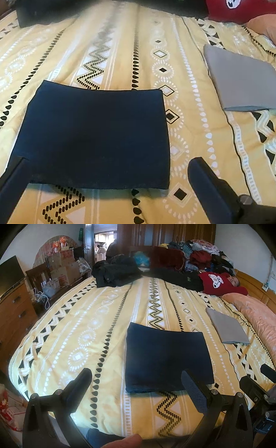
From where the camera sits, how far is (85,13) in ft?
3.059

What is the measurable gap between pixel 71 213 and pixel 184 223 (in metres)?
0.204

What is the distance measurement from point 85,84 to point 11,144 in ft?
0.863

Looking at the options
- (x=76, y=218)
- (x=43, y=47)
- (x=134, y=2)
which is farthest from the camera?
(x=134, y=2)

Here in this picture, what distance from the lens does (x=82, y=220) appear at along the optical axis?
0.903 feet

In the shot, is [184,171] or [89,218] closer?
[89,218]

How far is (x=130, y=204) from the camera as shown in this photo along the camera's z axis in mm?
310

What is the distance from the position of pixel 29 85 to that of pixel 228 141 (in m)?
0.571

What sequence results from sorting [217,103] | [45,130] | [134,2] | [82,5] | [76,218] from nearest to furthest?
[76,218] → [45,130] → [217,103] → [82,5] → [134,2]

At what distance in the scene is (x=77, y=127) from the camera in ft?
1.232

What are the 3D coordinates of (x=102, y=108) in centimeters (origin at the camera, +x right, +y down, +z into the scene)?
(-8.0, -0.9, 41.5)

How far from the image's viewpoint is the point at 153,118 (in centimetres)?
39.7

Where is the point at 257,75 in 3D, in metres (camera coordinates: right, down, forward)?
(0.450, -0.128, 0.586)

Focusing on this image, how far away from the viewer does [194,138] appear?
0.430 m

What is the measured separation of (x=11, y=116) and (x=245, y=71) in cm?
76.7

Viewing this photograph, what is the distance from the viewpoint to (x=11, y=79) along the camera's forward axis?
1.646ft

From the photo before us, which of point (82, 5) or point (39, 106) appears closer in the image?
point (39, 106)

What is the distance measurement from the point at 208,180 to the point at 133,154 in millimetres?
261

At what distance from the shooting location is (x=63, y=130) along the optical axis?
0.367 metres

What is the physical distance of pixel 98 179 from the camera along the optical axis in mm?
311

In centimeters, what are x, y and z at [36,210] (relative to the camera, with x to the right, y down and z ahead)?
(-17.4, 18.0, 26.6)

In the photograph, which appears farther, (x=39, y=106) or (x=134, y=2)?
(x=134, y=2)

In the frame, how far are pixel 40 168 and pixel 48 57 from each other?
44.5 cm
